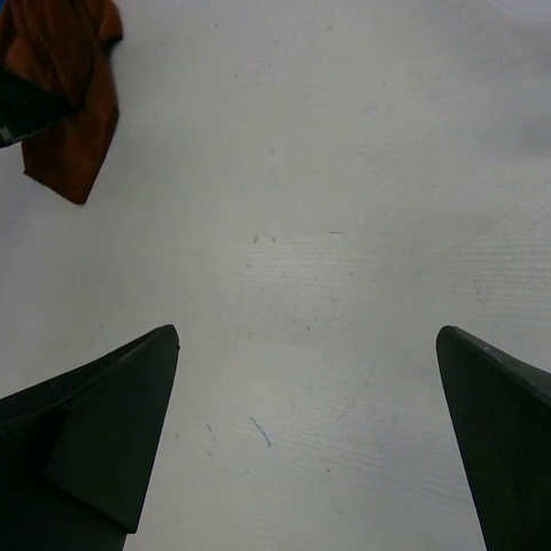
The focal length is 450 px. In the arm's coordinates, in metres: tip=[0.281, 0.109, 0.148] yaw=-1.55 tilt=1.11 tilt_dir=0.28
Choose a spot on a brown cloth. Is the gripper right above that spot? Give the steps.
Brown cloth: at (53, 43)
Going straight down, the gripper lands at: (414, 347)
Offset right in the image ≈ -0.309 m
Offset up in the image ≈ 0.278 m
Image right, in the arm's axes = (cos(yaw), sin(yaw)) = (cos(-1.55), sin(-1.55)) = (0.021, -1.000)
Image up, in the arm's axes = (-sin(yaw), cos(yaw)) = (1.000, 0.021)
Move = offset right · image right + offset up · image up = -0.309 · (0.021, -1.000) + 0.278 · (1.000, 0.021) = (0.272, 0.315) m
Goal = tip + move = (0.281, 0.109) + (0.272, 0.315) = (0.553, 0.424) m
Distance to move = √(0.272² + 0.315²) = 0.416 m
Lined up (within 0.02 m)? 0.416 ≥ 0.02, so no
